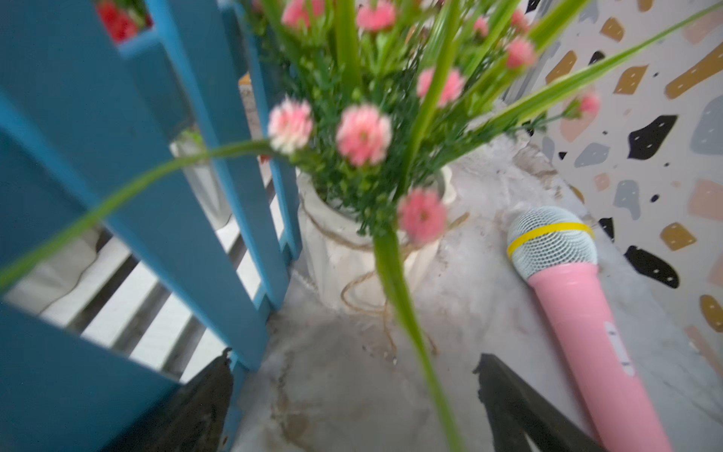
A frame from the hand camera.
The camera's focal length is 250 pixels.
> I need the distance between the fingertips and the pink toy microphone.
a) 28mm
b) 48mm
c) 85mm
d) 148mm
d
